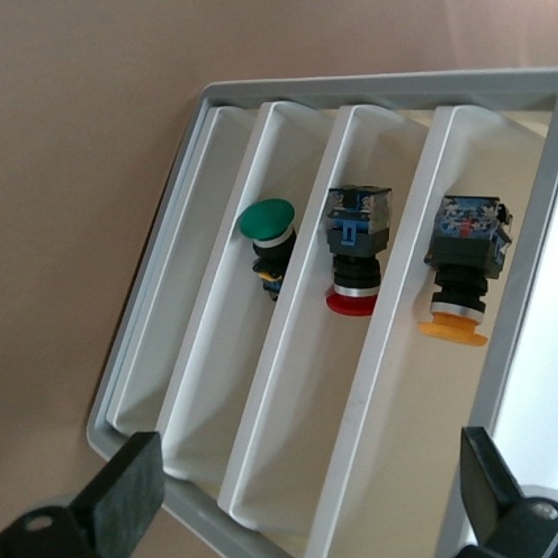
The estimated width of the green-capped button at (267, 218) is 3.7 centimetres.
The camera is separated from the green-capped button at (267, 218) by 33.9 centimetres.
